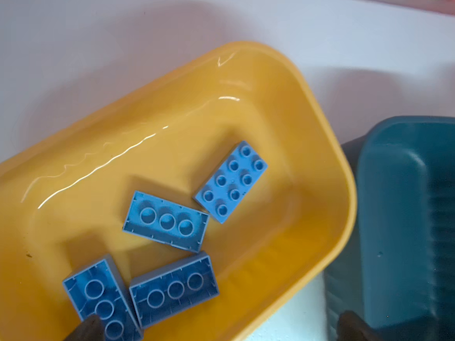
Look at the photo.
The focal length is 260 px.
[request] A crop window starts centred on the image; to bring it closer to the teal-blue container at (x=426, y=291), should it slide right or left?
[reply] Right.
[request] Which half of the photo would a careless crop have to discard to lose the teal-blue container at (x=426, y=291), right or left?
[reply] Right.
